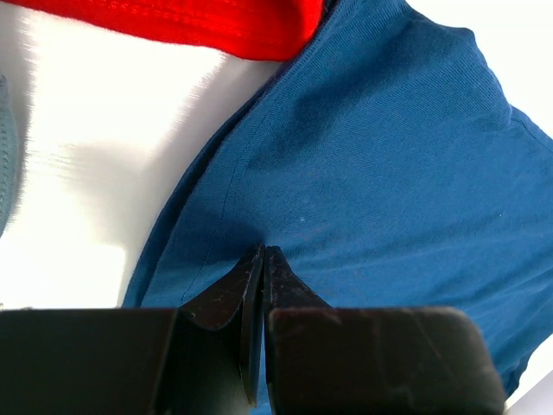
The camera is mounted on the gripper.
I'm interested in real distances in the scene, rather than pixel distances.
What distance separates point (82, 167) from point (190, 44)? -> 5.3 cm
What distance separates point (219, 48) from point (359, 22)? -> 4.9 cm
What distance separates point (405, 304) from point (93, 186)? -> 21.9 cm
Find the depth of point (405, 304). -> 24.7 cm
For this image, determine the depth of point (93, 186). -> 11.5 cm
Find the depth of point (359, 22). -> 11.4 cm
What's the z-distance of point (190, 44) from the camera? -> 10.0 cm
